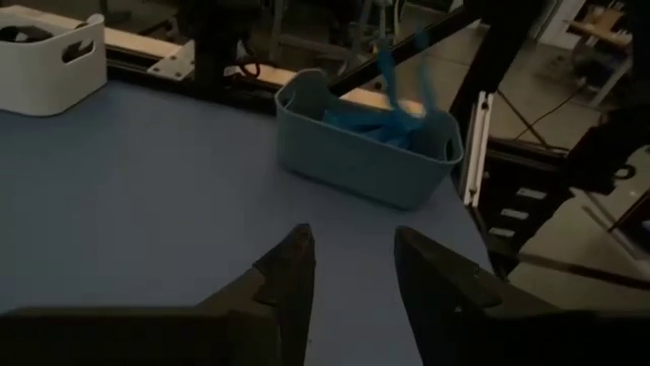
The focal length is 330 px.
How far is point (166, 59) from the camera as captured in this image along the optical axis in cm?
49.0

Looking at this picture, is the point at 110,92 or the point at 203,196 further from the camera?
the point at 110,92

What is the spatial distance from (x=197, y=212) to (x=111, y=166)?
10.8cm

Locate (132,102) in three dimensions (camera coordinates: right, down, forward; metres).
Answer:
(-0.252, -0.108, 0.422)

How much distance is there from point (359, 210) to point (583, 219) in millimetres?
2363

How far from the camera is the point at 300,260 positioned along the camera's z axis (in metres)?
0.079

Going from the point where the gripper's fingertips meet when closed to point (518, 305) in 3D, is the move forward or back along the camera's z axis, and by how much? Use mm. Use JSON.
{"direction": "back", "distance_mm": 50}

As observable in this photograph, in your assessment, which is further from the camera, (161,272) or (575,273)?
(575,273)

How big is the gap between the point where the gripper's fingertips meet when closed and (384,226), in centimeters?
24.2

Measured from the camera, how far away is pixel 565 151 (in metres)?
0.556

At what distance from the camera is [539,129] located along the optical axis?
3006mm

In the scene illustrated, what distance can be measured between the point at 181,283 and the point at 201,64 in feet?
1.022

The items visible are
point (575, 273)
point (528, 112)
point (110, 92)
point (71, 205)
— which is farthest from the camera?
point (528, 112)

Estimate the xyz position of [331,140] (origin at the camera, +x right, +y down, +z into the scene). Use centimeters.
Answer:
(0.4, -4.6, 33.1)

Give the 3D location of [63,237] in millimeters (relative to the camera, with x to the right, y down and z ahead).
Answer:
(-205, 40, 253)

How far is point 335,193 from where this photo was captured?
1.205ft

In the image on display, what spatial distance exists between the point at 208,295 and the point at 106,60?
36.8cm

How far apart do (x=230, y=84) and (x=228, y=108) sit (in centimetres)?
3.7

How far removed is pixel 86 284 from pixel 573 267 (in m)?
2.076

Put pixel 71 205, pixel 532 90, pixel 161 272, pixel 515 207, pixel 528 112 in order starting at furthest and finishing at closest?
pixel 532 90
pixel 528 112
pixel 515 207
pixel 71 205
pixel 161 272

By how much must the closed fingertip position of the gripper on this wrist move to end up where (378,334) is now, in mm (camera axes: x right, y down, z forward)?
(28, 94, 139)

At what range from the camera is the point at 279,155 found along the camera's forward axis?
0.370 m

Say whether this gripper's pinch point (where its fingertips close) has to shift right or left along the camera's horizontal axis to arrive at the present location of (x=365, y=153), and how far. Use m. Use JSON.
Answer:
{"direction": "right", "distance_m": 0.028}

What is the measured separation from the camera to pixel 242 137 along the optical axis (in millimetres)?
412

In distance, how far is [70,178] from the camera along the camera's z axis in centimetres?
30.0

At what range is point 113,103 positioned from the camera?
410 mm

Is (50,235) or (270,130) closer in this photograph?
(50,235)
